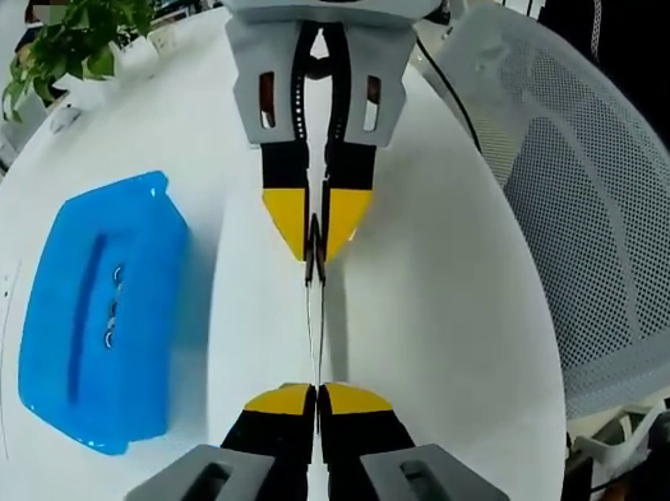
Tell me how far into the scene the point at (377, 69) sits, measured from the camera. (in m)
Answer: Around 0.101 meters.
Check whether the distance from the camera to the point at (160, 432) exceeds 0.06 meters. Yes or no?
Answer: yes
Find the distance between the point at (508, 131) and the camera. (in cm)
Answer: Close to 23.5 centimeters.
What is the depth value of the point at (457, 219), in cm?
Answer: Approximately 18.6 centimeters.
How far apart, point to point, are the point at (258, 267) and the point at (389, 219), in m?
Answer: Best guess: 0.095 meters.
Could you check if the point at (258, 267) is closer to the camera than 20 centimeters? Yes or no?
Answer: yes
